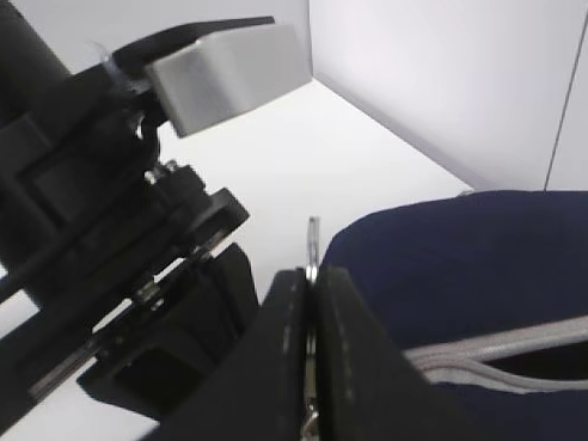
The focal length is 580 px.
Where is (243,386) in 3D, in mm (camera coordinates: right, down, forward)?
(-7, 21, 78)

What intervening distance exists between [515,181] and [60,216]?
0.516 meters

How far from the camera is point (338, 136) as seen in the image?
2.378ft

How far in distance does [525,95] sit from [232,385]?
54.7 cm

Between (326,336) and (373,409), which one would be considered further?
(326,336)

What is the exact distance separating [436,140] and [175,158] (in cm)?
32.2

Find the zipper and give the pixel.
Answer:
[553, 348]

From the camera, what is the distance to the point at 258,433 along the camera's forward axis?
0.220 ft

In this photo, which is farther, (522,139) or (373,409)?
(522,139)

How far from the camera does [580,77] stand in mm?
492

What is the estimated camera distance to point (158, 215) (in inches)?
8.13

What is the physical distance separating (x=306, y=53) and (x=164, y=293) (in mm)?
711

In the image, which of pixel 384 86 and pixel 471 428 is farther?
pixel 384 86

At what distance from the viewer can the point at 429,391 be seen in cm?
7.7

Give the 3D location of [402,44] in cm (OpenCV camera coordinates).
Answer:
(12.9, -20.9, 68.4)

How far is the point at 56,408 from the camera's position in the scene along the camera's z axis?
1.540 feet

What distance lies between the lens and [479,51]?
0.580 meters

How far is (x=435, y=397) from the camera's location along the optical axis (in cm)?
7.6
